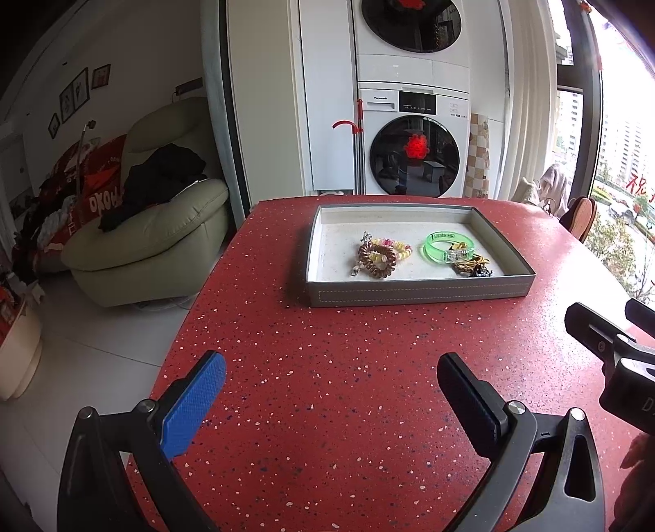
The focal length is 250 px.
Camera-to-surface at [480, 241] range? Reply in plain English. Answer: That's 368 mm.
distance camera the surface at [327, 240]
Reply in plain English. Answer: The depth is 391 mm.
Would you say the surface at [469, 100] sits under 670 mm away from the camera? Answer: No.
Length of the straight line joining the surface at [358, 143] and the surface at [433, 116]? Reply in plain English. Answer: Approximately 460 mm.
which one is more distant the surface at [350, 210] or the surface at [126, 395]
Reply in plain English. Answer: My answer is the surface at [126, 395].
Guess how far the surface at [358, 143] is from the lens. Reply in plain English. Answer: I'd estimate 983 mm.
